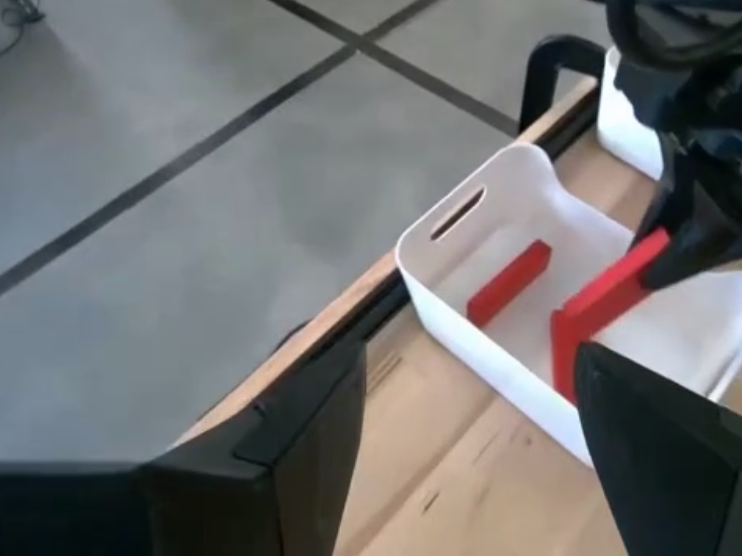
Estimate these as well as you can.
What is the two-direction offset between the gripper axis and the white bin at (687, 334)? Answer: 171 millimeters right, 104 millimeters down
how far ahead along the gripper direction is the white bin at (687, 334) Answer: 227 millimeters
